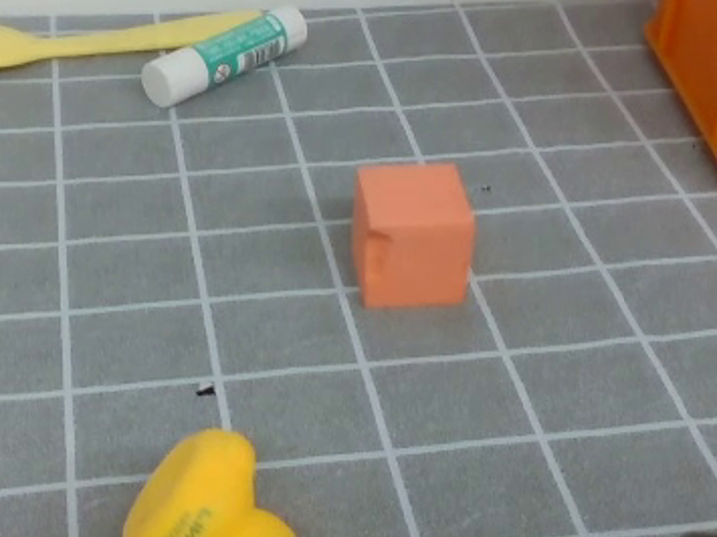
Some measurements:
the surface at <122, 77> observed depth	555 mm
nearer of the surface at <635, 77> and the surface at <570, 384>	the surface at <570, 384>
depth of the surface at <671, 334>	437 mm
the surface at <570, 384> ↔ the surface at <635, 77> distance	212 mm
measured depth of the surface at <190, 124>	528 mm
